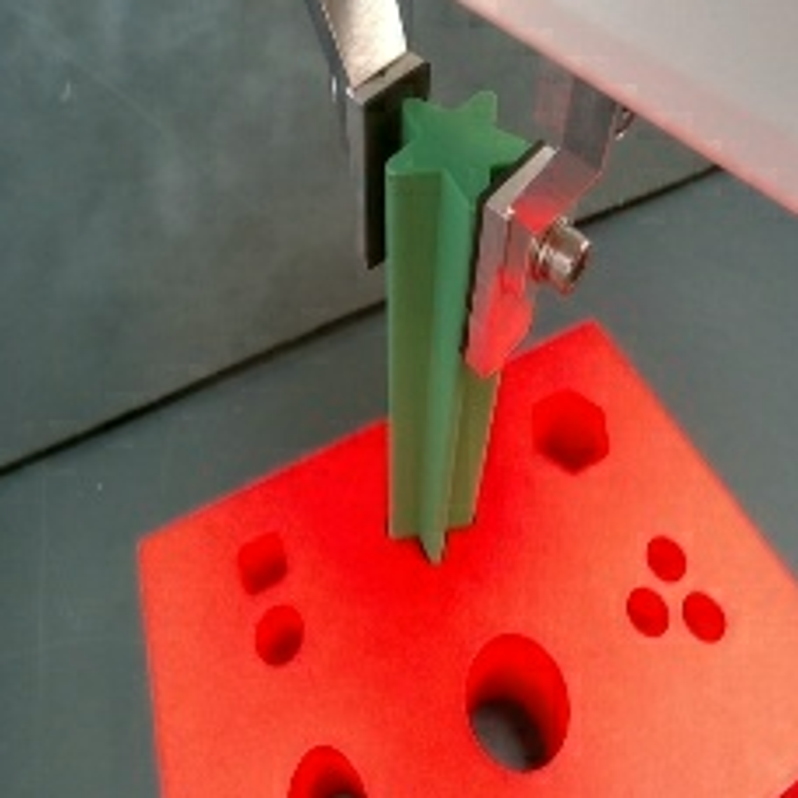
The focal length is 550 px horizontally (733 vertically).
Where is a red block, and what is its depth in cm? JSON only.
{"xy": [386, 698], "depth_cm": 19.2}
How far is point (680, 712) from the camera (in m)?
0.184
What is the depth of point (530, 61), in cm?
37.4
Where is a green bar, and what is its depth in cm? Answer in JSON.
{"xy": [432, 351], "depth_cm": 15.9}
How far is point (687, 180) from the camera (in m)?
0.423
